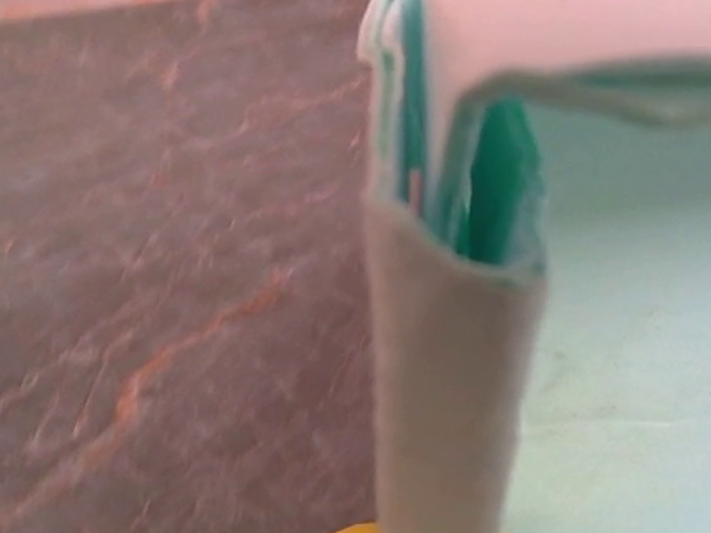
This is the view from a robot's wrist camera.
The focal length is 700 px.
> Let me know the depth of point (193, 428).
243 millimeters
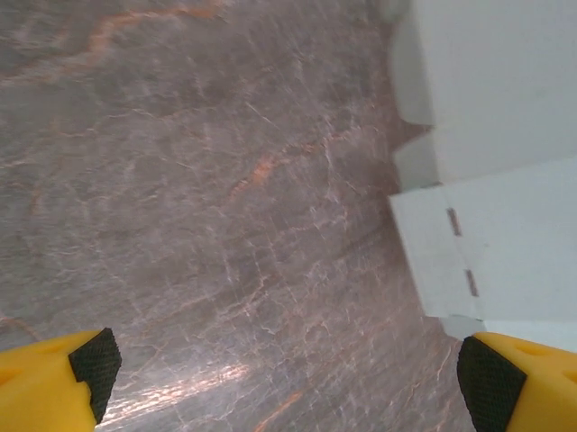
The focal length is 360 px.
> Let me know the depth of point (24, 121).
159 millimeters
